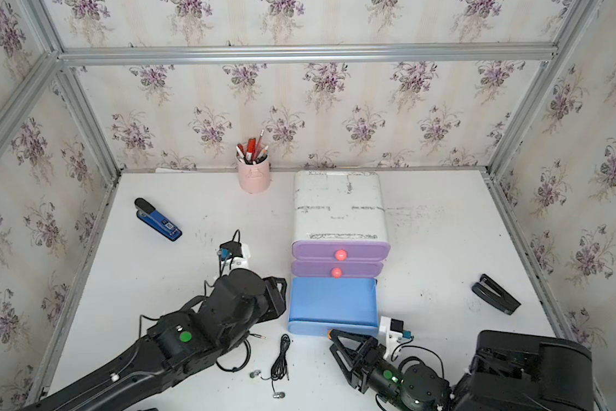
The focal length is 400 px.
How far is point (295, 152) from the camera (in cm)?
123.3
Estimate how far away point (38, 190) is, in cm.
91.8
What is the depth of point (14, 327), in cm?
83.4
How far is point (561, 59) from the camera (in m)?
0.966
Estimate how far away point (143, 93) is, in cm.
106.4
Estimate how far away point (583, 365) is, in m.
0.471
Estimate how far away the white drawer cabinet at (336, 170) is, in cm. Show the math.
Edges: (294, 170), (378, 170)
True span ≈ 18.9 cm
Span in the image = 378 − 294 = 84 px
Depth = focal length × true span ÷ span in the image = 400 × 18.9 ÷ 84 = 90.0 cm
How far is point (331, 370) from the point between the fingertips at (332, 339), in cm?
9.9
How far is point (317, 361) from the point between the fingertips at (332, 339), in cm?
10.4
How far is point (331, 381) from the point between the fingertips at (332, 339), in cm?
11.1
